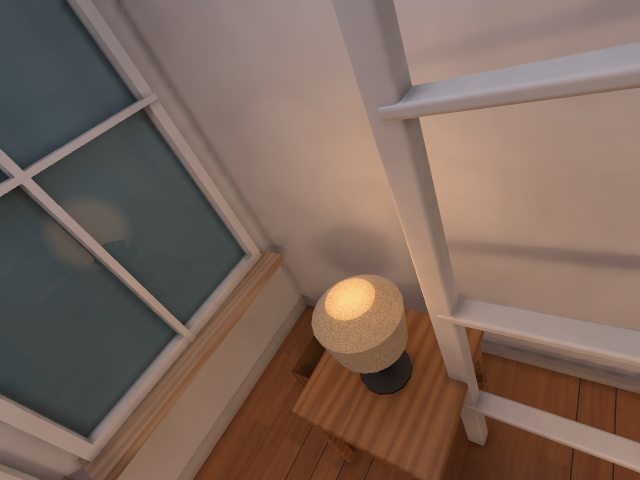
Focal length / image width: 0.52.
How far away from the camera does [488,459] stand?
1.430 metres

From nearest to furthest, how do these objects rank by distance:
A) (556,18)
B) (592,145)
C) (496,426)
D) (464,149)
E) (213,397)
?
(556,18) → (592,145) → (464,149) → (496,426) → (213,397)

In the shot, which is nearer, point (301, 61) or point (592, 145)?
point (592, 145)

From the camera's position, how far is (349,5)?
1.664ft

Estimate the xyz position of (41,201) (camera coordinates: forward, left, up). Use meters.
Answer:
(1.165, 0.939, 0.130)

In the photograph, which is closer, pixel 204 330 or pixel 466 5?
pixel 466 5

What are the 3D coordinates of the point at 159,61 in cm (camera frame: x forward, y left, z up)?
(149.0, 69.2, 77.0)

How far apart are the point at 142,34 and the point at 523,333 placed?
173.1 centimetres

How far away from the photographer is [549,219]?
108.7cm

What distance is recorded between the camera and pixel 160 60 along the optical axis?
1482 millimetres

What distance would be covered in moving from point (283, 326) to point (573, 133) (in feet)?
6.163

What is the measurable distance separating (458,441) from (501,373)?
38.4cm

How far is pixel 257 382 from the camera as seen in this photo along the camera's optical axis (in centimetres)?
215.0

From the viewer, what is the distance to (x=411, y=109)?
56.6 centimetres

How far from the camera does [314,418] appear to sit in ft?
4.105

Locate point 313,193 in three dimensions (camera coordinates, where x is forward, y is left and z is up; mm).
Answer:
(1589, 30, 214)

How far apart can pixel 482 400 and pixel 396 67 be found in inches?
47.27

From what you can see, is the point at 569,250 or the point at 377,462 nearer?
the point at 569,250

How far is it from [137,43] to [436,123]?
4.168ft

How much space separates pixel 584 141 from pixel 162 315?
5.373 feet

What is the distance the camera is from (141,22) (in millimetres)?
1382

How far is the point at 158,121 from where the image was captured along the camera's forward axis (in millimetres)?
1470

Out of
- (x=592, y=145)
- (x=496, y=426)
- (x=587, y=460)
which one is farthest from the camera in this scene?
(x=496, y=426)
